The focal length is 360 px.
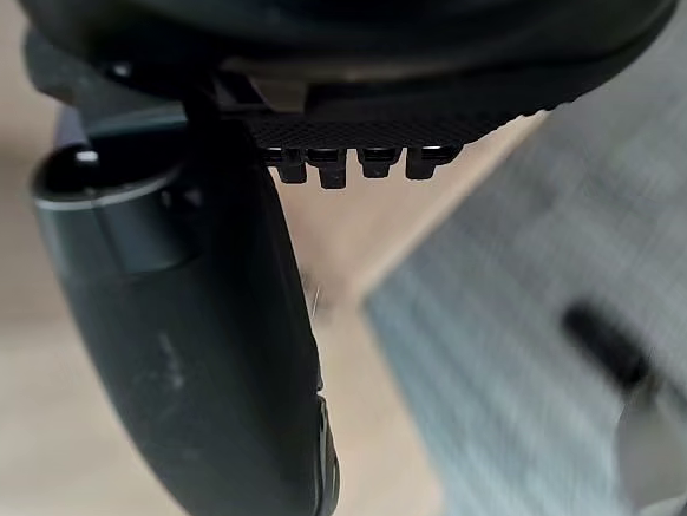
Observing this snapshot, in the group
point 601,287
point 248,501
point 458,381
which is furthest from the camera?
point 458,381

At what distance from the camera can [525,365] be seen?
581mm

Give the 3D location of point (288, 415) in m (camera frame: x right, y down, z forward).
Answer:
(-0.011, 0.030, 0.070)

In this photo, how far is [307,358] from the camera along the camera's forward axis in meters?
0.08

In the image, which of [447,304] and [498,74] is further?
[447,304]

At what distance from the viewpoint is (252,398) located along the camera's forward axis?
6.3cm

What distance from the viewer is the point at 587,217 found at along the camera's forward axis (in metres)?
0.52

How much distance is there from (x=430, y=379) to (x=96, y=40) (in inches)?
29.18

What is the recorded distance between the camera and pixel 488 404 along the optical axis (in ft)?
2.06

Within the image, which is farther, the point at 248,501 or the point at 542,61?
the point at 248,501

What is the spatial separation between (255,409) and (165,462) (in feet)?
0.07

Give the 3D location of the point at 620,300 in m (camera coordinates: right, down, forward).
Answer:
(0.395, 0.060, 0.492)

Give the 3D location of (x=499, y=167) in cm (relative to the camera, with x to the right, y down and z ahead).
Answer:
(26.8, -15.7, 60.2)

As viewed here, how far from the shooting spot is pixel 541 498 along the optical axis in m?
0.57

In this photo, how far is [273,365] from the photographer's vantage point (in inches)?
2.54

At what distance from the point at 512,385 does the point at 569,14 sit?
2.159 ft

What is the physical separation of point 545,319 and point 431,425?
1.035ft

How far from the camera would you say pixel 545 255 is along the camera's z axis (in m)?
0.56

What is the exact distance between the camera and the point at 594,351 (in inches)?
20.23

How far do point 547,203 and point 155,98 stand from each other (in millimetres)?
617

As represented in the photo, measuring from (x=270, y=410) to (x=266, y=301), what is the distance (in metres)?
0.02

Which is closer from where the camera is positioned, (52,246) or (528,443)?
(52,246)

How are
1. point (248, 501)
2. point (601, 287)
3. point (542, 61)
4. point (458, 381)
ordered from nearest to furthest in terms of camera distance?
1. point (542, 61)
2. point (248, 501)
3. point (601, 287)
4. point (458, 381)
